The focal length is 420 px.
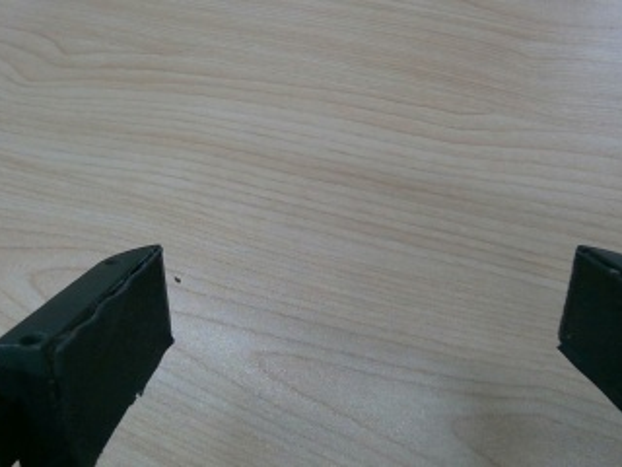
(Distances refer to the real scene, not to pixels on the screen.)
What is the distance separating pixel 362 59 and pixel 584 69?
10.4 cm

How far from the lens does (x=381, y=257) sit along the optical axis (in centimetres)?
14.4

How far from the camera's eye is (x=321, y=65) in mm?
208

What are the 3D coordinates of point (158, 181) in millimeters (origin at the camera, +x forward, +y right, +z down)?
(172, -61, -21)

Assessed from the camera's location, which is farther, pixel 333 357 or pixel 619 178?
pixel 619 178

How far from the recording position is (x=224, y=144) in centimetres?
18.1

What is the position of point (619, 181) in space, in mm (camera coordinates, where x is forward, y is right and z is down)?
(153, 116, -19)

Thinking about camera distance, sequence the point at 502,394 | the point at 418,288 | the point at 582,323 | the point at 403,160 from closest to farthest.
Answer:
1. the point at 582,323
2. the point at 502,394
3. the point at 418,288
4. the point at 403,160

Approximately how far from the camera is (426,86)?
0.633 ft

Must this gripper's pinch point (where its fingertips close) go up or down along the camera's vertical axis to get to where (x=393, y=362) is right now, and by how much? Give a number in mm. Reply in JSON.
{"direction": "down", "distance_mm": 32}

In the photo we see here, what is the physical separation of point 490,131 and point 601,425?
11.4cm

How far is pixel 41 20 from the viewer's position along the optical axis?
0.832 ft

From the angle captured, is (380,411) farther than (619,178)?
No

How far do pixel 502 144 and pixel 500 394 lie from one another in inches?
3.92

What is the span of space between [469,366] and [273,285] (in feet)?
0.215

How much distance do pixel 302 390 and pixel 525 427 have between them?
61 mm

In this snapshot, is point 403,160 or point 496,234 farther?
point 403,160

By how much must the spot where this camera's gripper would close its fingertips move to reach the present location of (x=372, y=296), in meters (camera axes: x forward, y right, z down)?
(0.024, 0.007, 0.014)

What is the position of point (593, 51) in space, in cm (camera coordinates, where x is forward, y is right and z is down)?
(19.8, 13.7, -8.8)

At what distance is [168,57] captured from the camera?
0.222 m

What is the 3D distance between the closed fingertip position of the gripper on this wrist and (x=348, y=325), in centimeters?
2.9

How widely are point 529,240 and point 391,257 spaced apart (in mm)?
48

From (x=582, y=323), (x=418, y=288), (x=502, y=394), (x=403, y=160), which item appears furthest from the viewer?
(x=403, y=160)

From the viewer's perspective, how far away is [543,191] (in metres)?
0.154

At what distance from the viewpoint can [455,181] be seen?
160 mm

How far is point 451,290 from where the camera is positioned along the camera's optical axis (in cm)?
13.5

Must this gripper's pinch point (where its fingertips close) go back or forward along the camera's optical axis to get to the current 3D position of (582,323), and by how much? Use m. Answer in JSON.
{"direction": "back", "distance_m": 0.029}
